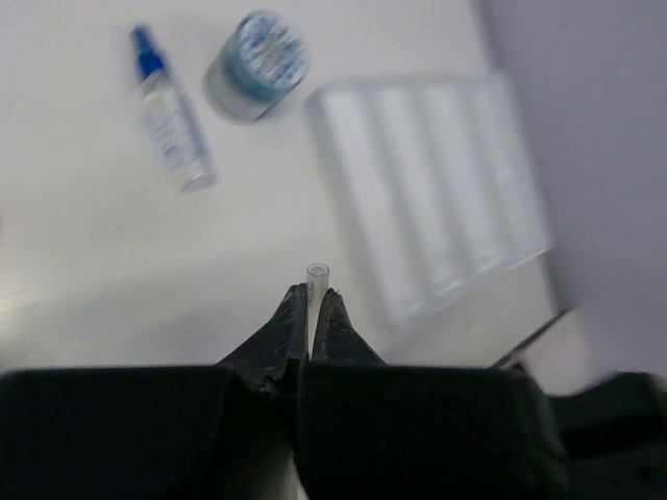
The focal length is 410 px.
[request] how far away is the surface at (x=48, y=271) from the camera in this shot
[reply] 27.5 cm
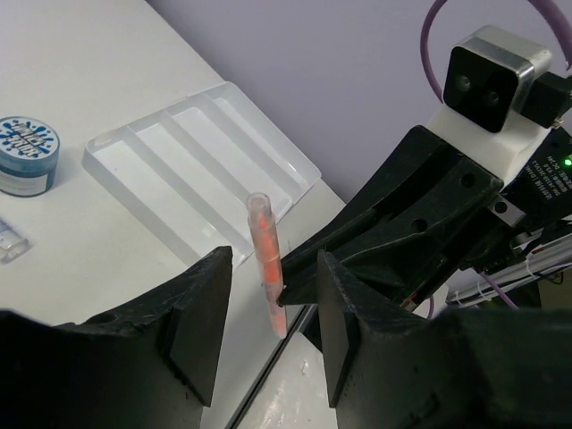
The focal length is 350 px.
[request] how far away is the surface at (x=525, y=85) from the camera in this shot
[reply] 17.1 cm
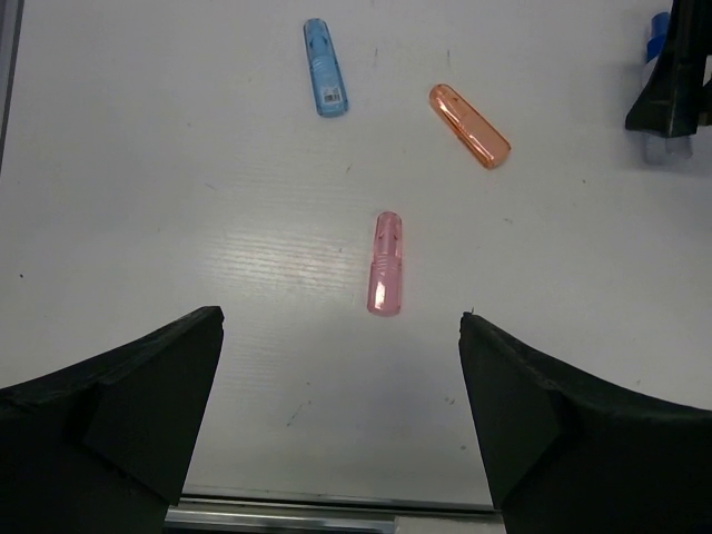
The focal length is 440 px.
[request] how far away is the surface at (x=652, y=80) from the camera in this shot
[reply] 33.5 cm
